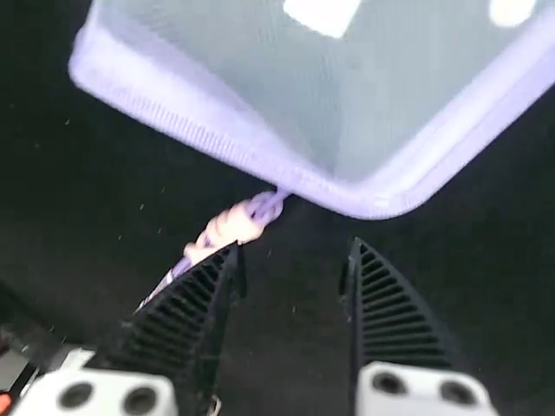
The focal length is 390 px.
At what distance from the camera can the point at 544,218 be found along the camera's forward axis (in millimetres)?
162

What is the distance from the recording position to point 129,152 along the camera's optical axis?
0.165m

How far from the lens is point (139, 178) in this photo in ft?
0.561

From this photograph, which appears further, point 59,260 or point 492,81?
point 59,260

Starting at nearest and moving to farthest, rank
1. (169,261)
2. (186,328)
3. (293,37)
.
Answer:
(186,328) → (293,37) → (169,261)

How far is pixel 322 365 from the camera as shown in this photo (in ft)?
0.731

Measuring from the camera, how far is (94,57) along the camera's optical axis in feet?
0.472

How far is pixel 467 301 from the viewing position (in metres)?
0.188

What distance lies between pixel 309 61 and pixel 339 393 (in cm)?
19.2

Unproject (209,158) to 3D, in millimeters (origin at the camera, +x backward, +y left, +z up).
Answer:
(-162, 26, 19)

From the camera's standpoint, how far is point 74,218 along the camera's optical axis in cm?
18.7

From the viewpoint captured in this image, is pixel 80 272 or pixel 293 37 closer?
pixel 293 37

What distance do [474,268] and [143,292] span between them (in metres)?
0.164

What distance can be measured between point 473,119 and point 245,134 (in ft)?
0.276

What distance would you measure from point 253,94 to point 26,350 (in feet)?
0.727

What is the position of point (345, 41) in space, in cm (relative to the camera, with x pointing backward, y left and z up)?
(-13.2, -2.4, 5.5)

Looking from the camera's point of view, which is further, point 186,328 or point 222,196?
point 222,196

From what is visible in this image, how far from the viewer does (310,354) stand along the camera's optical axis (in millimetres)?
219

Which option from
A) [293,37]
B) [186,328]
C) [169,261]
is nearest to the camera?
[186,328]

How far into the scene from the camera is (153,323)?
9.5cm

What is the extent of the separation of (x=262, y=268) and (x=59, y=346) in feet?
0.480

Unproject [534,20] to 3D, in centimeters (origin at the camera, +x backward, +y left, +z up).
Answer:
(-12.5, -8.4, 5.9)

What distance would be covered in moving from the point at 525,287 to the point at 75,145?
0.686 ft
